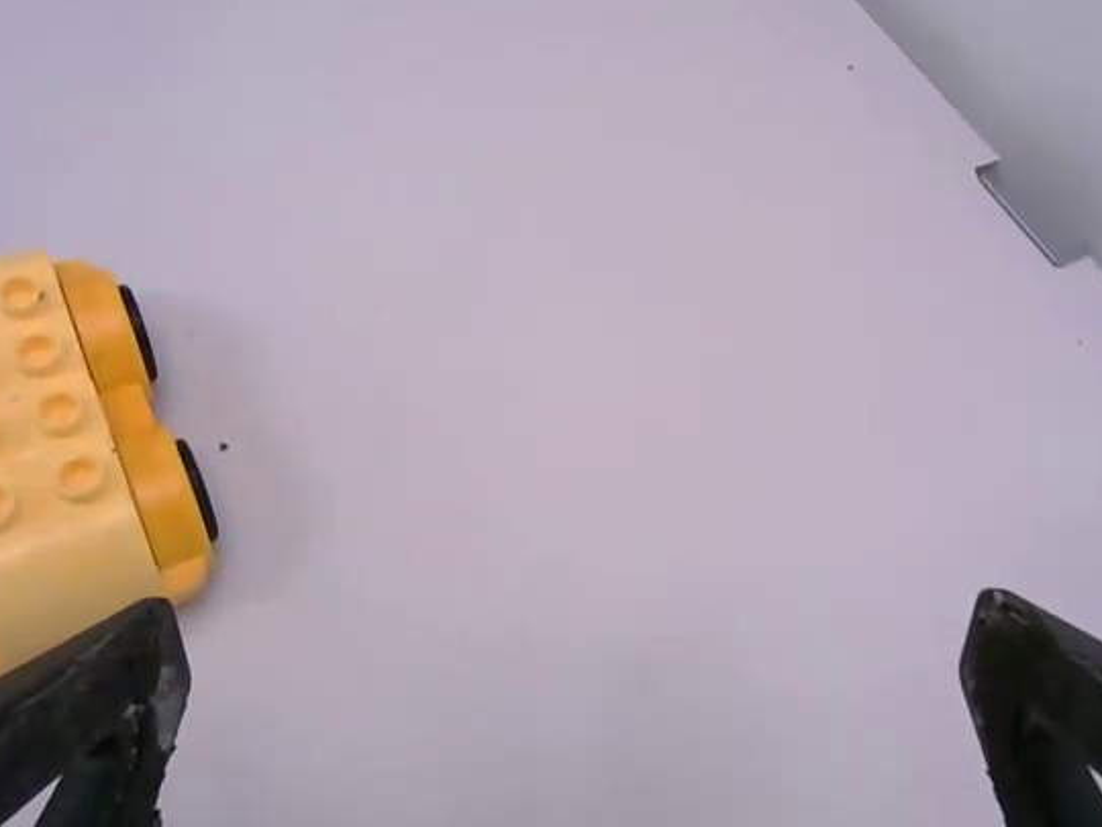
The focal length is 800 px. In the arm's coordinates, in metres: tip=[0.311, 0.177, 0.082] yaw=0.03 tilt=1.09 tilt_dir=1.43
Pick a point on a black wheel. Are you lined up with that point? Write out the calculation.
Black wheel: at (186, 454)
Spot straight below the gripper: (421, 769)
Gap right in the picture ≈ -0.066 m
Gap up in the picture ≈ 0.062 m
Picture right, in the arm's axes = (cos(yaw), sin(yaw)) = (cos(0.03), sin(0.03)) = (1.000, 0.030)
Picture up, in the arm's axes = (-sin(yaw), cos(yaw)) = (-0.030, 1.000)
Move = gap right × picture right + gap up × picture up = -0.066 × (1.000, 0.030) + 0.062 × (-0.030, 1.000) = (-0.068, 0.060) m
New position = tip + move = (0.311, 0.177) + (-0.068, 0.060) = (0.243, 0.237) m
Length of the move = √((-0.068)² + 0.060²) = 0.091 m
Lined up (within 0.02 m)? 0.091 ≥ 0.02, so no
